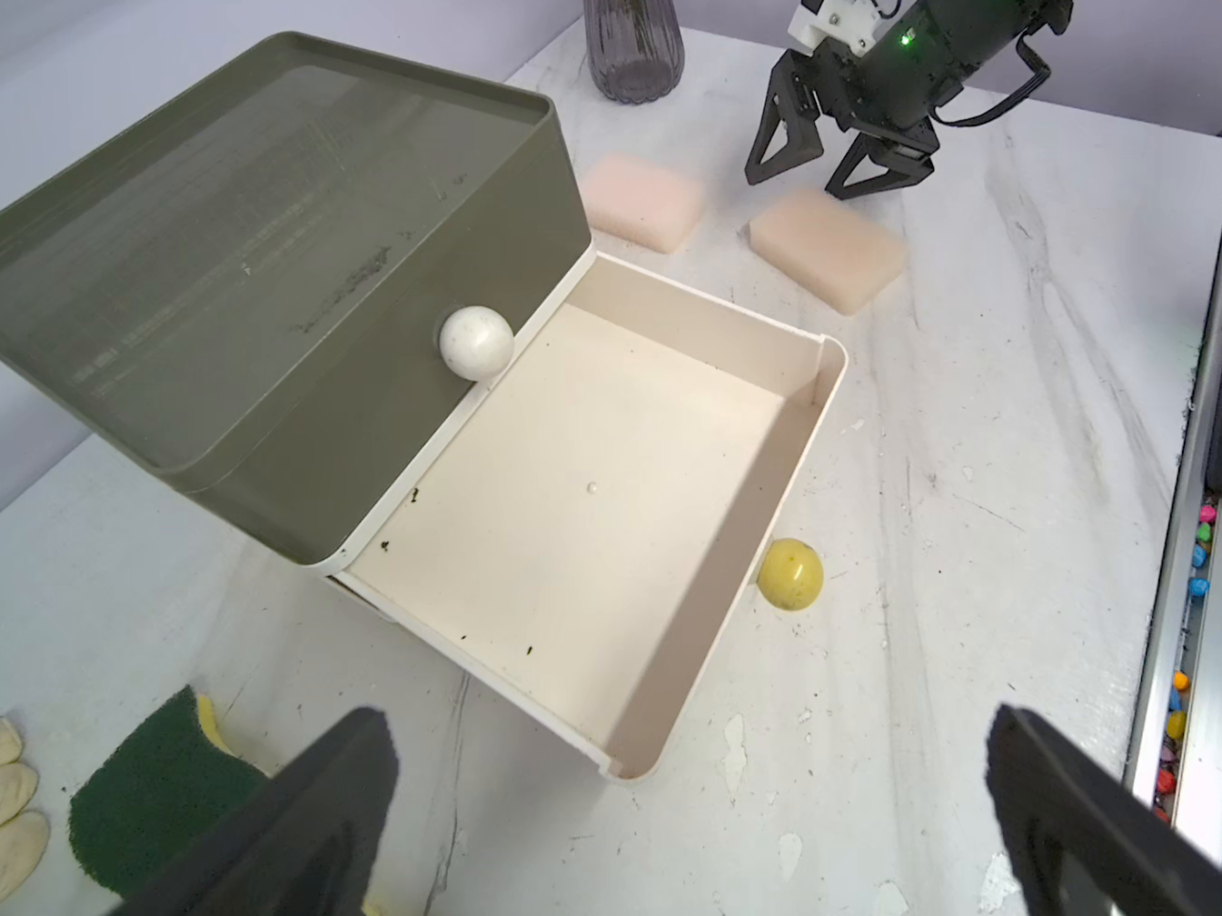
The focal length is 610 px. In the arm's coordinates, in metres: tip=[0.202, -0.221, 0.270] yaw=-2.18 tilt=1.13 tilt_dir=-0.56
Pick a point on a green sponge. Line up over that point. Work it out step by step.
Green sponge: pixel (169, 781)
Spot straight below the gripper: (755, 850)
Error right in the image ≈ -0.301 m
Error up in the image ≈ 0.028 m
Image right, in the arm's axes = (cos(yaw), sin(yaw)) = (cos(-2.18), sin(-2.18)) = (-0.572, -0.820)
Image up, in the arm's axes = (-sin(yaw), cos(yaw)) = (0.820, -0.572)
Move = error right · image right + error up · image up = -0.301 · (-0.572, -0.820) + 0.028 · (0.820, -0.572) = (0.195, 0.231) m
Target = tip + move = (0.202, -0.221) + (0.195, 0.231) = (0.397, 0.010) m
Length of the move = √(0.195² + 0.231²) = 0.302 m
Lined up before moving (within 0.02 m)? 0.302 ≥ 0.02, so no
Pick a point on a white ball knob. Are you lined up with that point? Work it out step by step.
White ball knob: pixel (478, 345)
Spot straight below the gripper: (755, 850)
Error right in the image ≈ -0.095 m
Error up in the image ≈ 0.147 m
Image right, in the arm's axes = (cos(yaw), sin(yaw)) = (cos(-2.18), sin(-2.18)) = (-0.572, -0.820)
Image up, in the arm's axes = (-sin(yaw), cos(yaw)) = (0.820, -0.572)
Move = error right · image right + error up · image up = -0.095 · (-0.572, -0.820) + 0.147 · (0.820, -0.572) = (0.175, -0.006) m
Target = tip + move = (0.202, -0.221) + (0.175, -0.006) = (0.377, -0.227) m
Length of the move = √(0.175² + (-0.006)²) = 0.175 m
Lined up (within 0.02 m)? 0.175 ≥ 0.02, so no
